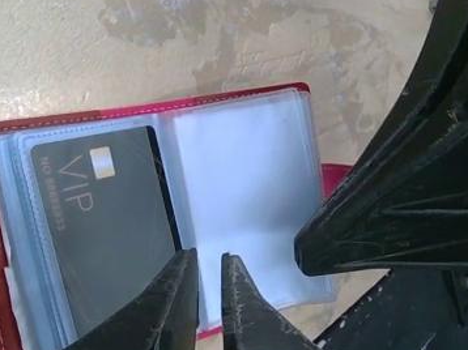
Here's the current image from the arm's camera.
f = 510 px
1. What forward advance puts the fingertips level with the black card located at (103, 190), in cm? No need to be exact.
4cm forward.
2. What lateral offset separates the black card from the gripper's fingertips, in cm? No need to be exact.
Should be 4cm to the left.
